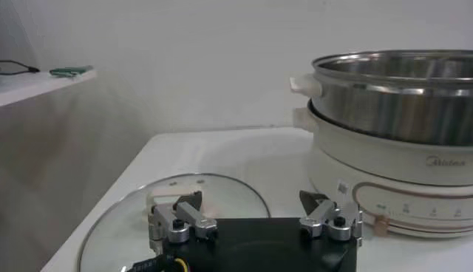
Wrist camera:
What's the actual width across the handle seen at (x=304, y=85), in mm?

Approx. 46 millimetres

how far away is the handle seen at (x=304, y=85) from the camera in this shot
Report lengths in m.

Approx. 0.366 metres

